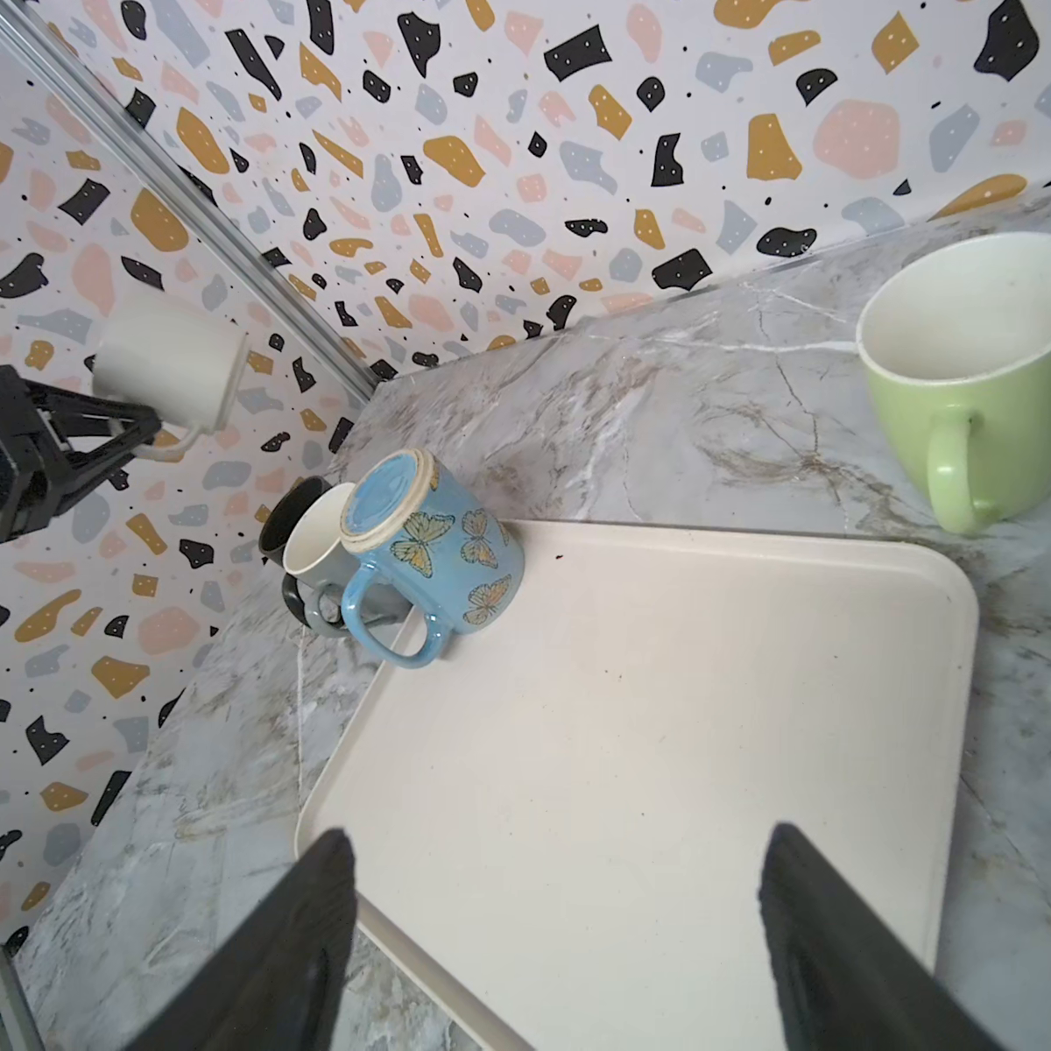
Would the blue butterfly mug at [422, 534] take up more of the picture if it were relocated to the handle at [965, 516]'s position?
yes
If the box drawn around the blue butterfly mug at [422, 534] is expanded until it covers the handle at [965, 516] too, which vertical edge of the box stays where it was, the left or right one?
left
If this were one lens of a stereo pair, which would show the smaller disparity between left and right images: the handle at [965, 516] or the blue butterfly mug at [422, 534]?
the blue butterfly mug
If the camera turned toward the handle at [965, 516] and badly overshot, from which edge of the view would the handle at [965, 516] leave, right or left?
left
